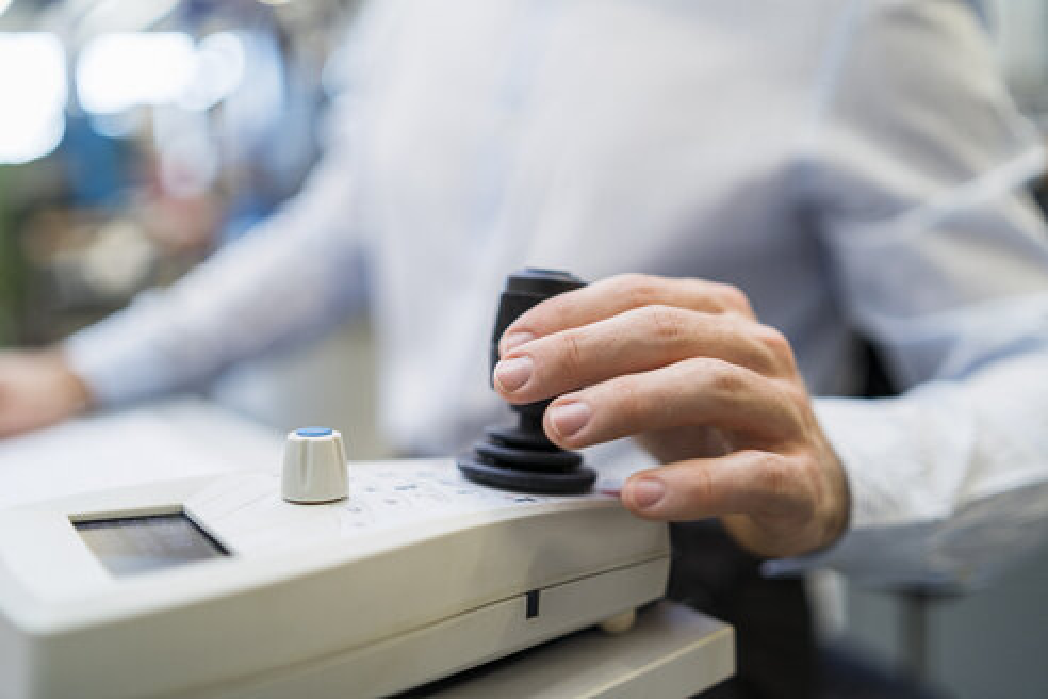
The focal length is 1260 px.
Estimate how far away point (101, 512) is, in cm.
38.9
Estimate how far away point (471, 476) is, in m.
0.425
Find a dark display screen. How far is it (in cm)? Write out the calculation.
Position in the image: (148, 542)
Opposite edges: (82, 538), (228, 553)
Apparent size = √((228 - 82)² + (553 - 538)²) = 147 px
Actual size ≈ 4.3 cm
Depth = focal length × actual size / apparent size = 1260 × 4.3 / 147 = 36.9 cm
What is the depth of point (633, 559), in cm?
42.1
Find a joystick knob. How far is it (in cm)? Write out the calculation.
Position in the image: (527, 435)
Opposite edges: (525, 491), (529, 269)
Apparent size = √((529 - 525)² + (491 - 269)²) = 222 px
Actual size ≈ 7.5 cm
Depth = focal length × actual size / apparent size = 1260 × 7.5 / 222 = 42.6 cm
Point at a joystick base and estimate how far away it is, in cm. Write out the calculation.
Position in the image: (527, 478)
Opposite edges: (459, 467), (591, 484)
Apparent size = √((591 - 459)² + (484 - 467)²) = 133 px
Actual size ≈ 4.4 cm
Depth = focal length × actual size / apparent size = 1260 × 4.4 / 133 = 41.7 cm
